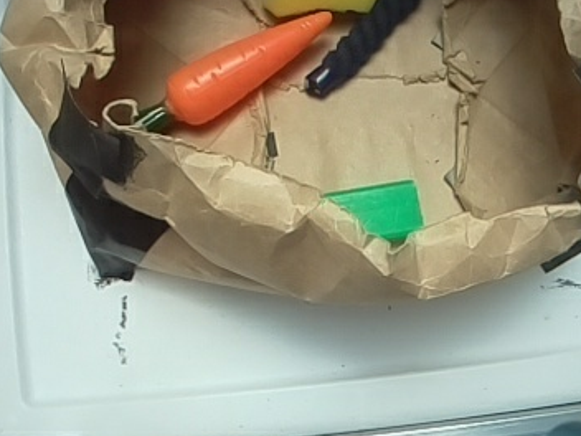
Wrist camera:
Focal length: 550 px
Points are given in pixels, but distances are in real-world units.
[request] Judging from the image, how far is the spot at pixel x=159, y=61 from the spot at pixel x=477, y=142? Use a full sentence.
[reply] The spot at pixel x=477, y=142 lies at a distance from the spot at pixel x=159, y=61 of about 18.3 centimetres.
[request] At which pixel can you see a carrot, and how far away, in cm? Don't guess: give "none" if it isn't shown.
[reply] x=243, y=68, 28.9 centimetres
